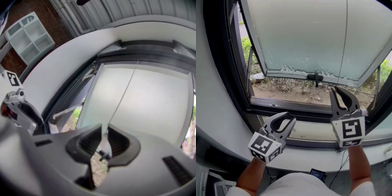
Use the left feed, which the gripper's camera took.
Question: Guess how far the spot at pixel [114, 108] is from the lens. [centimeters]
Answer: 41.3 centimeters

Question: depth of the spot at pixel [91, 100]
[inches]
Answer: 22.8 inches

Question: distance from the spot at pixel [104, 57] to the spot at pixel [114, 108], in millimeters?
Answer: 481 millimeters

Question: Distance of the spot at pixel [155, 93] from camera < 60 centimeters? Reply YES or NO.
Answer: YES

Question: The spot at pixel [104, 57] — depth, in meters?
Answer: 0.484 meters

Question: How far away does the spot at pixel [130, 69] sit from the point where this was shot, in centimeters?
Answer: 40.0 centimeters

